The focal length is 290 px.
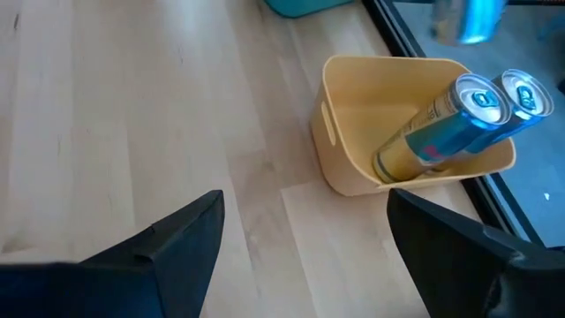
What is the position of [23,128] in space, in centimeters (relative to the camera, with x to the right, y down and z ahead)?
(-24.4, -2.7, 26.8)

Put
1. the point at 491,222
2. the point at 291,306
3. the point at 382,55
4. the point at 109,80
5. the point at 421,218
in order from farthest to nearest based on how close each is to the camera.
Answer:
the point at 382,55 > the point at 491,222 > the point at 109,80 > the point at 291,306 > the point at 421,218

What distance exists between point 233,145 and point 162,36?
0.173 meters

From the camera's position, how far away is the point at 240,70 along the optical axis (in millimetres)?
363

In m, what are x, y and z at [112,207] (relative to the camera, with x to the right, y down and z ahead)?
(-0.153, 0.045, 0.258)

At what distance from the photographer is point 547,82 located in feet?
6.965

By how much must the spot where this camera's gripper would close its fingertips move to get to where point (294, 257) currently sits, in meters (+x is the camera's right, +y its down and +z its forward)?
(0.001, 0.078, 0.169)

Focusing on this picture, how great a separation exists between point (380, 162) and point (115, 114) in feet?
0.962

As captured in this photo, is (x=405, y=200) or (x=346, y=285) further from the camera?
(x=346, y=285)

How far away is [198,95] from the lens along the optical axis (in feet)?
1.087

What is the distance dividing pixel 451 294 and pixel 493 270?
1.7 cm

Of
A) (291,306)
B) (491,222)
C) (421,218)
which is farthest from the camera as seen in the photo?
(491,222)

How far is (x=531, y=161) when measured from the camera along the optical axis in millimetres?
1700

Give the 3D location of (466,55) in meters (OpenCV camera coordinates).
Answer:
(1.313, -0.727, 2.024)

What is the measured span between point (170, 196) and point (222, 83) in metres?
0.150

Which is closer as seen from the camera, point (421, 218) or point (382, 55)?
point (421, 218)

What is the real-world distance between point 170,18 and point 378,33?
0.317 metres

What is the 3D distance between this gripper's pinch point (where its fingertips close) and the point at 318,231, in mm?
197

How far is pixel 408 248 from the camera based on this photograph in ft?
0.310

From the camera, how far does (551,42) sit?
94.78 inches

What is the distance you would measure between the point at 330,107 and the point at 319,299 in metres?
0.180

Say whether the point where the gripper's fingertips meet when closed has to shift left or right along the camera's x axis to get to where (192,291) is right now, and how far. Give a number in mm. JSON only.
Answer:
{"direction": "left", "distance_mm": 35}

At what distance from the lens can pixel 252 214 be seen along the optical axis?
11.28 inches

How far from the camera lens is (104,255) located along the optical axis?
61mm

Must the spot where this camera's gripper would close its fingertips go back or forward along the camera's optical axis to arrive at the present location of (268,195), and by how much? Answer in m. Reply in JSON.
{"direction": "forward", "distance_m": 0.190}

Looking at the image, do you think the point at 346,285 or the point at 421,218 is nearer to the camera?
the point at 421,218

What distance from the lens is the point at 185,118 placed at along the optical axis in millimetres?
314
